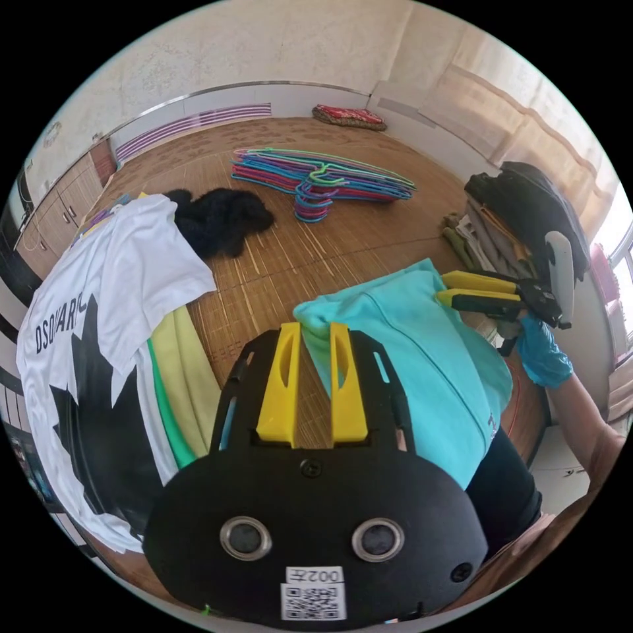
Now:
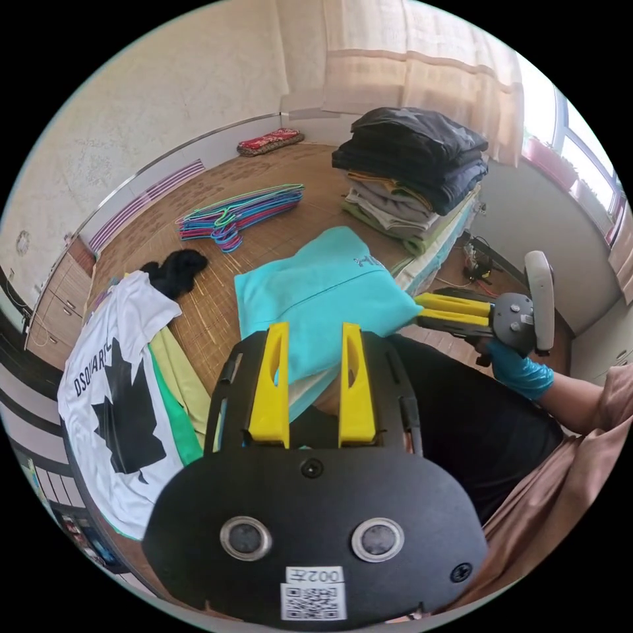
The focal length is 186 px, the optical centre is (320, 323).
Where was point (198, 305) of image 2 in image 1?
[248, 289]
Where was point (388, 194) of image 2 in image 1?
[512, 257]
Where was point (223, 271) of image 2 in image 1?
[296, 249]
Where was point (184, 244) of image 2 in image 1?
[235, 183]
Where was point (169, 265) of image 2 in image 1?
[215, 205]
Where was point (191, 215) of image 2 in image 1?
[261, 151]
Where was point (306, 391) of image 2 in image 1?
hidden
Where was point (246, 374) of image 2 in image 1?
on the gripper
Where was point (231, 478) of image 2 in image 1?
on the gripper
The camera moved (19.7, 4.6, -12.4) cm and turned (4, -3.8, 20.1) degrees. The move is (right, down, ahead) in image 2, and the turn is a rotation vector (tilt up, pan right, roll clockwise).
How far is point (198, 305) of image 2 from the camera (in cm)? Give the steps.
Same point in image 1: (248, 289)
Lens distortion: too large to triangulate
Depth ≈ 39.3 cm
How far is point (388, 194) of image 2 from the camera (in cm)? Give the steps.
Same point in image 1: (512, 257)
Lens distortion: too large to triangulate
Depth ≈ 37.8 cm
